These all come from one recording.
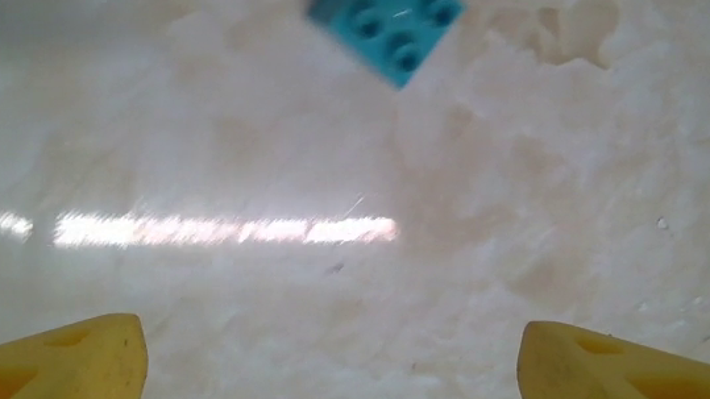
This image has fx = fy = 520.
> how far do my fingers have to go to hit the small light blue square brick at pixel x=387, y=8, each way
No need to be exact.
1 cm right, 5 cm up and 8 cm forward.
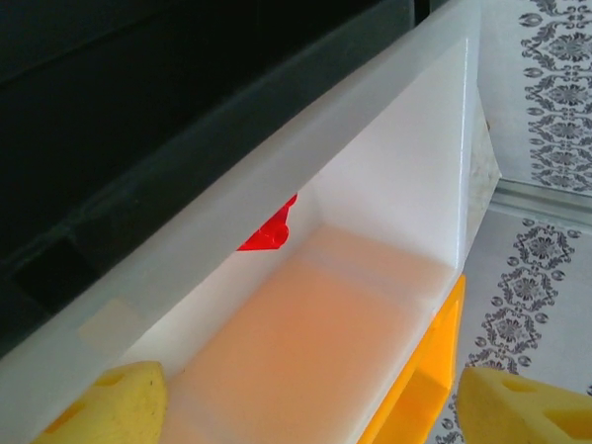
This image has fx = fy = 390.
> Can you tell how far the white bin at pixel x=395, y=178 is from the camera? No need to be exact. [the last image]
Estimated at 16 cm.
